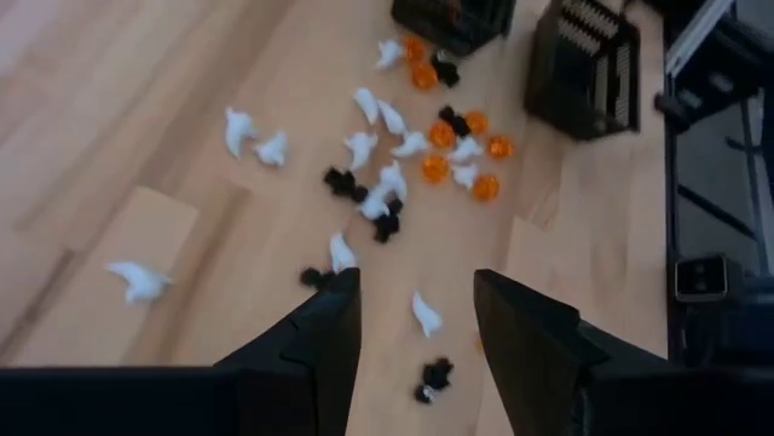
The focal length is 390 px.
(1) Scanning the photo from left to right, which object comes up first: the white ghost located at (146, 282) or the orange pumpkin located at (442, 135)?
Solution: the white ghost
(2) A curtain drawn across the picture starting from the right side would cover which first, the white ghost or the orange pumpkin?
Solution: the orange pumpkin
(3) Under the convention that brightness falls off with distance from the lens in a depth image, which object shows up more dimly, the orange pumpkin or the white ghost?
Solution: the orange pumpkin
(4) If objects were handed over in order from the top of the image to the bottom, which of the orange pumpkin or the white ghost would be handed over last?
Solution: the white ghost
